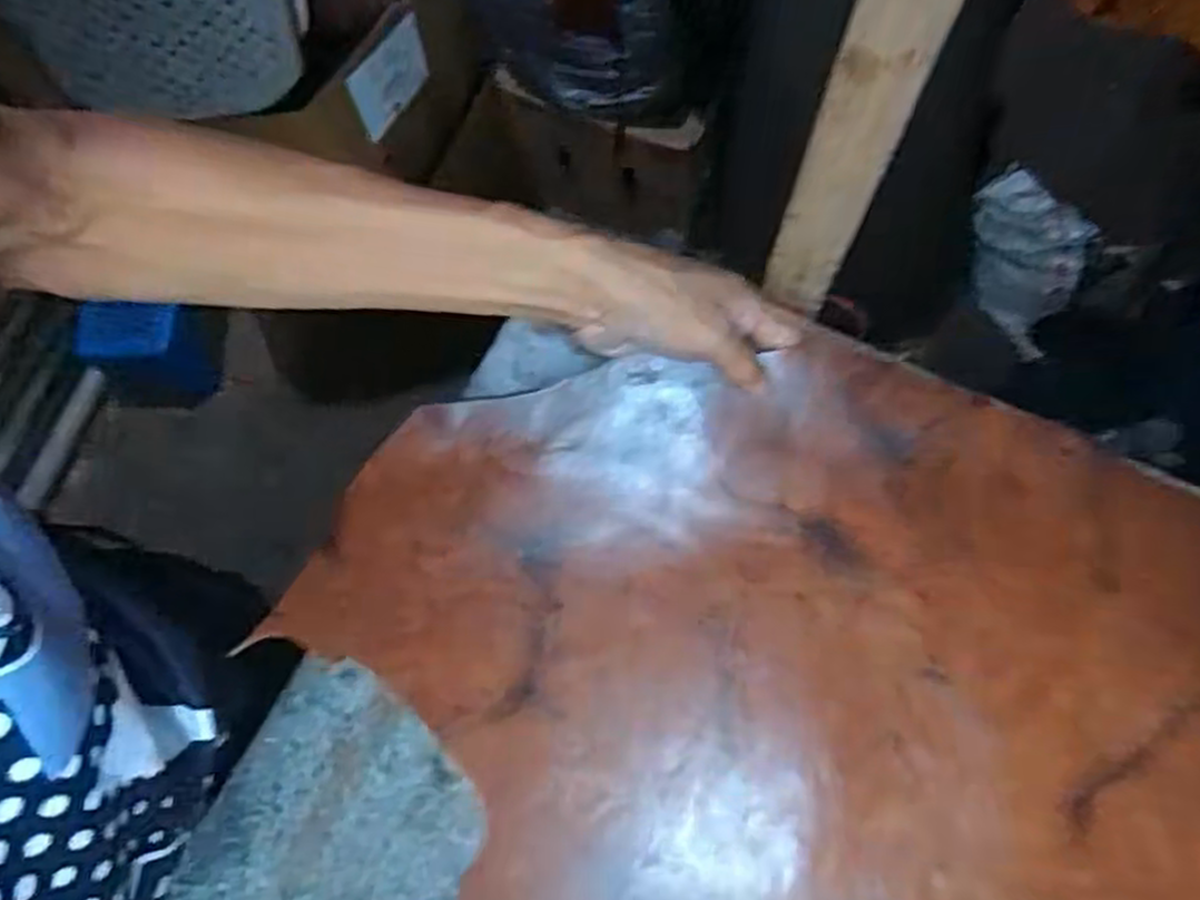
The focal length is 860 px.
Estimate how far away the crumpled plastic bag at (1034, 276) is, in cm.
134.2
